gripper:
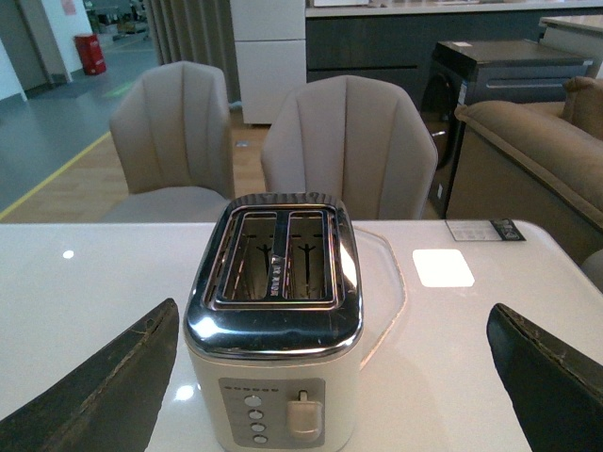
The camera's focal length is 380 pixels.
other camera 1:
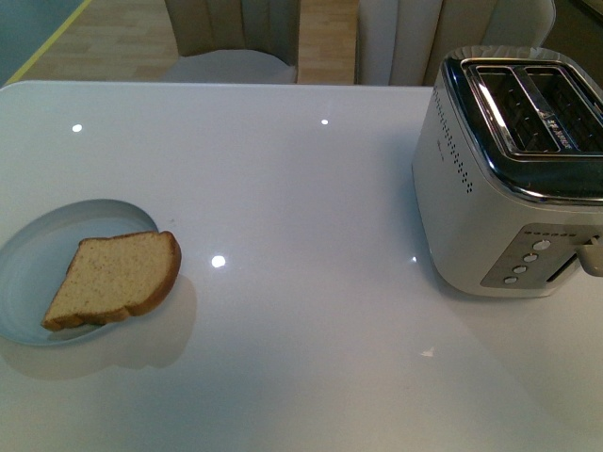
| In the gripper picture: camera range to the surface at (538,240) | 707 mm. |
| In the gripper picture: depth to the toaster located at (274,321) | 295 mm. |
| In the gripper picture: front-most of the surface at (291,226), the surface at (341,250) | The surface at (341,250). |
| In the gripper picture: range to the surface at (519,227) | 741 mm. |
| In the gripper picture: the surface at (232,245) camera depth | 392 mm. |
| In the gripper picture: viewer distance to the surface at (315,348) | 277 mm. |
